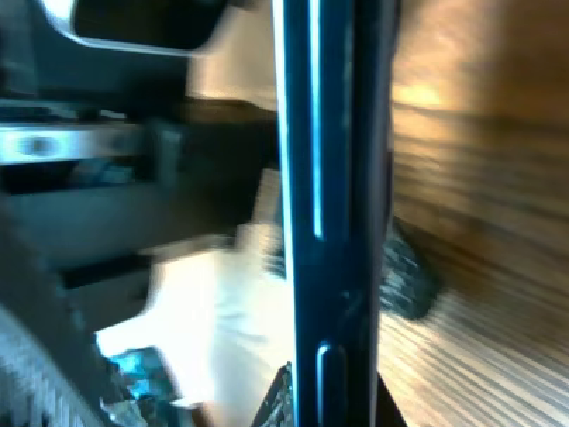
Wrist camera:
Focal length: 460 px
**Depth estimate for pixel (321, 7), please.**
4.5 cm

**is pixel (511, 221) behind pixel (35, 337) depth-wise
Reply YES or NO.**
YES

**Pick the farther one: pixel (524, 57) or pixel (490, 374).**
Pixel (490, 374)

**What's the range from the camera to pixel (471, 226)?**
13.7 cm

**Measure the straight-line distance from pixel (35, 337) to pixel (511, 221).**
11.5 cm

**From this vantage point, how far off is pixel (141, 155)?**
14.0 cm

